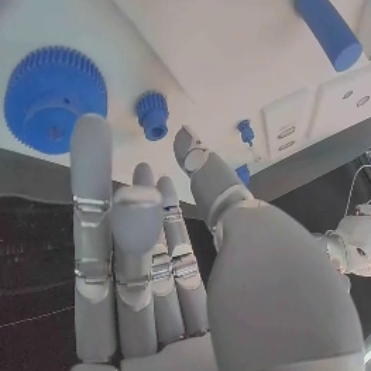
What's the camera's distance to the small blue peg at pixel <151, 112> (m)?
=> 0.124 metres.
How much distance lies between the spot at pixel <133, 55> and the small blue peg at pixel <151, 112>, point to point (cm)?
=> 3.2 centimetres.
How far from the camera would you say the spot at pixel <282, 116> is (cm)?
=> 18.2 centimetres.
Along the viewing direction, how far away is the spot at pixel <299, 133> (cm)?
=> 22.6 centimetres.
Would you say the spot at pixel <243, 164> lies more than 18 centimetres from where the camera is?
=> Yes.
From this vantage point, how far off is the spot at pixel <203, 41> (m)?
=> 0.092 metres.
